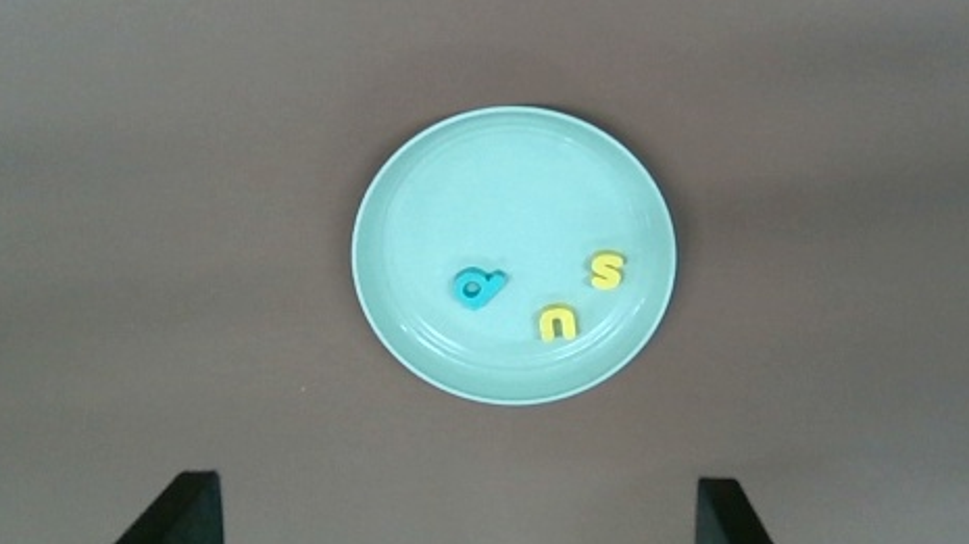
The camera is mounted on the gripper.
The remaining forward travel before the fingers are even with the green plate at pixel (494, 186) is 0.34 m.
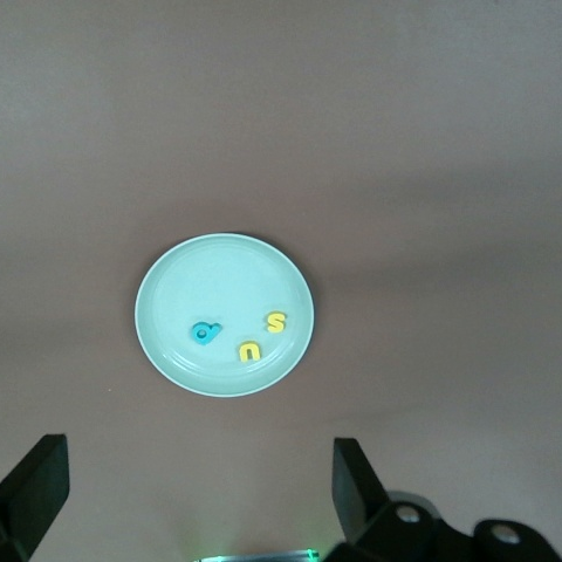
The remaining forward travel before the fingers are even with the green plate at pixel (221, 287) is 0.35 m.
